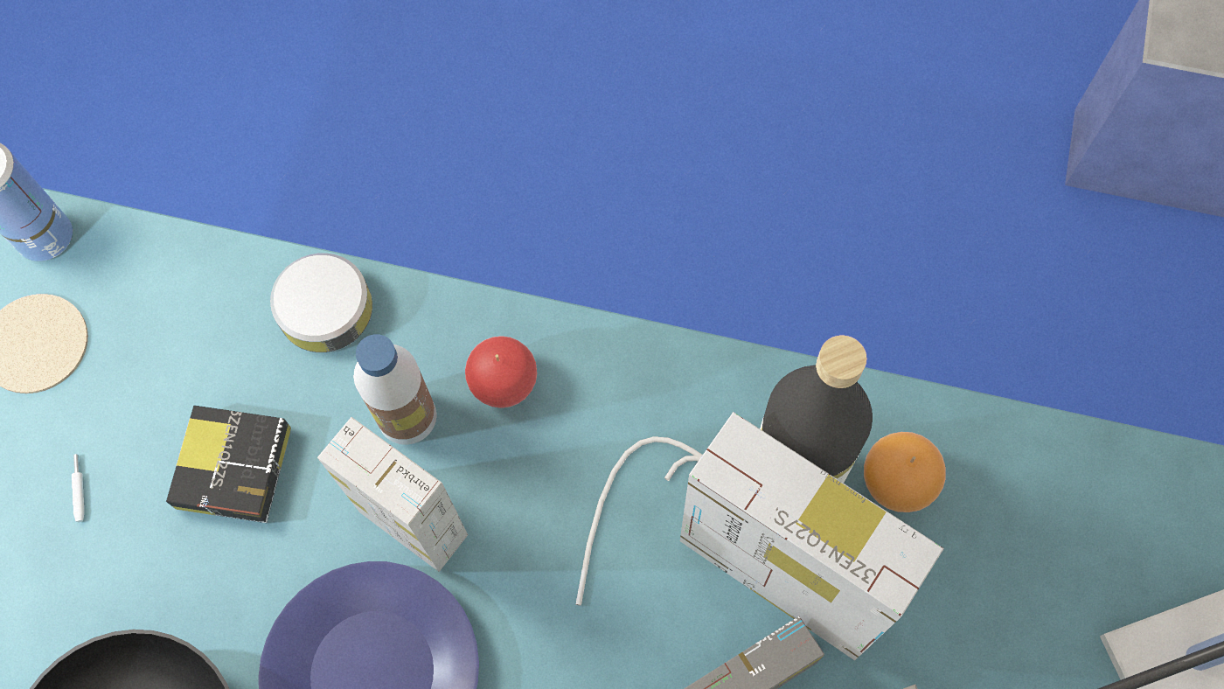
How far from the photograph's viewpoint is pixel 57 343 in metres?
1.18

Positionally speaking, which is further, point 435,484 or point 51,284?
point 51,284

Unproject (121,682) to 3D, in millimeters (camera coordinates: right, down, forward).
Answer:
(-394, 271, 1065)

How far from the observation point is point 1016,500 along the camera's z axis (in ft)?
3.67

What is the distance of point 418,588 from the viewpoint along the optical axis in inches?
42.70

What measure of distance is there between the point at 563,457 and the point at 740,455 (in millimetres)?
252

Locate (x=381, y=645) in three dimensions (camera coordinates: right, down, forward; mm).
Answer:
(-187, 245, 1079)

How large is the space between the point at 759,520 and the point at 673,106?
136.8 centimetres

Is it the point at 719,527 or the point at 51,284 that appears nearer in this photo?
the point at 719,527

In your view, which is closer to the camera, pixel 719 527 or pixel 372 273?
pixel 719 527

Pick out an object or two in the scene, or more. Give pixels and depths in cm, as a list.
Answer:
- coaster (39, 343): 118.1 cm

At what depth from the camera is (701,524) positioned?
1.02 m

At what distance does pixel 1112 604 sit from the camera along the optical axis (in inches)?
42.75

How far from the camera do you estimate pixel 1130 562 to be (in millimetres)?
1098

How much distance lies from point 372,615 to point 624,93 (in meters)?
1.29

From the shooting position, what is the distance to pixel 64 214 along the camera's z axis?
121.1 cm

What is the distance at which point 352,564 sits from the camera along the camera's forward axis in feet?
3.57

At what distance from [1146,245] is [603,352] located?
48.90 inches
